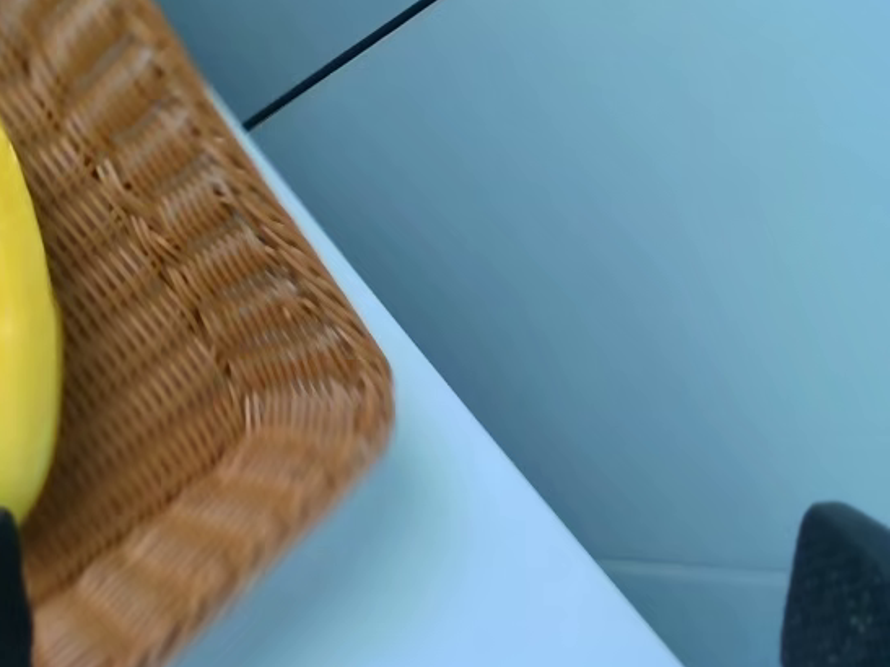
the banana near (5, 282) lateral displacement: left by 13 cm
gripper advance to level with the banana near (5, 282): 23 cm
